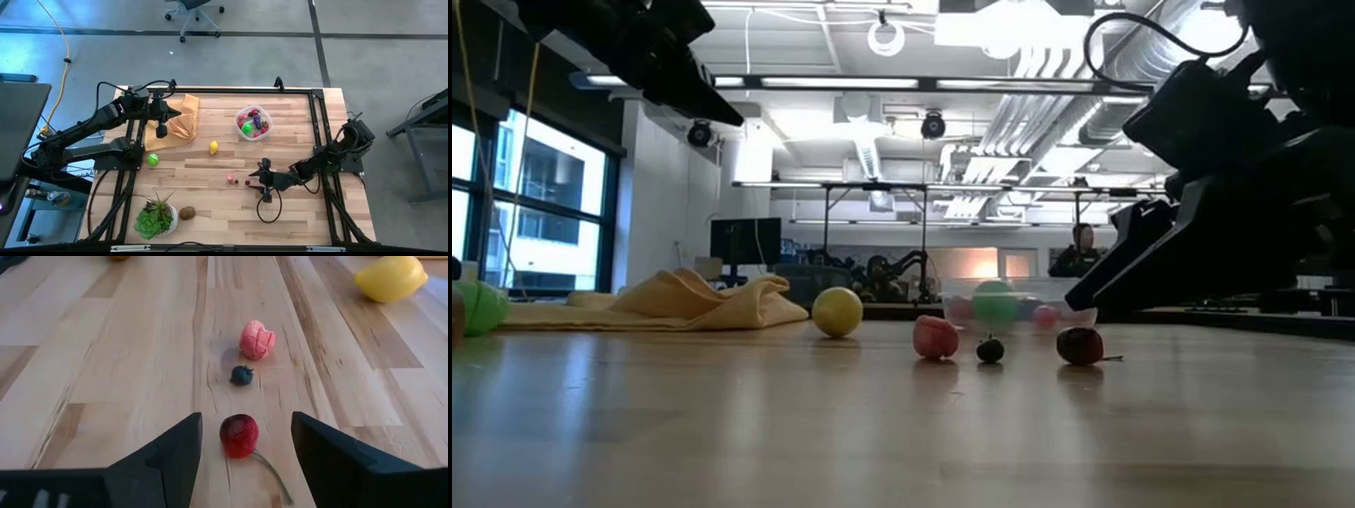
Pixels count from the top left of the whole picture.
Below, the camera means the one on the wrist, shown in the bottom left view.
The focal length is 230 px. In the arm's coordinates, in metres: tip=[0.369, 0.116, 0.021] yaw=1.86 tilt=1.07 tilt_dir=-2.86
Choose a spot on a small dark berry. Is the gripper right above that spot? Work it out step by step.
Small dark berry: at (242, 375)
Spot straight below the gripper: (248, 441)
Error right in the picture ≈ -0.001 m
Error up in the picture ≈ 0.052 m
Picture right, in the arm's axes = (cos(yaw), sin(yaw)) = (cos(1.86), sin(1.86)) = (-0.285, 0.958)
Picture up, in the arm's axes = (-sin(yaw), cos(yaw)) = (-0.958, -0.285)
Move = error right × picture right + error up × picture up = -0.001 × (-0.285, 0.958) + 0.052 × (-0.958, -0.285) = (-0.050, -0.016) m
Target = tip + move = (0.369, 0.116) + (-0.050, -0.016) = (0.319, 0.100) m
Length of the move = √((-0.050)² + (-0.016)²) = 0.052 m
Lined up (within 0.02 m)? 0.052 ≥ 0.02, so no
